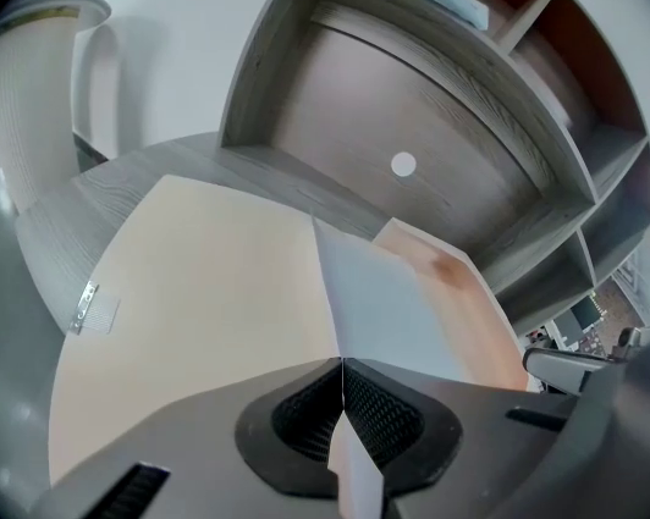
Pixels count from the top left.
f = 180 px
### Estimate the true distance between the spot at pixel (197,296) and the sheet at pixel (373,308).
16.4 centimeters

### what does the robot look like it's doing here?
Handling a pale folder or sheet near a shelf

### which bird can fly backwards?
Hummingbird

### I'd like the distance from the camera to the sheet at pixel (373,308).
19.1 centimeters

### Find the distance between the spot at pixel (197,296) and the camera.
12.1 centimeters

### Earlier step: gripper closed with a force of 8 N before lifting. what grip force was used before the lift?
8 N

### Depth of pixel (196,170) minus depth of pixel (203,232)?
6.9 centimeters

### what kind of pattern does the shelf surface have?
It has a greyish wood-grain pattern.

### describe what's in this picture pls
A wide-angle wrist view shows a gripper at pale cream, bluish and peach panels in front of a grey wood-grain shelf unit, with a white ribbed container at the upper left.

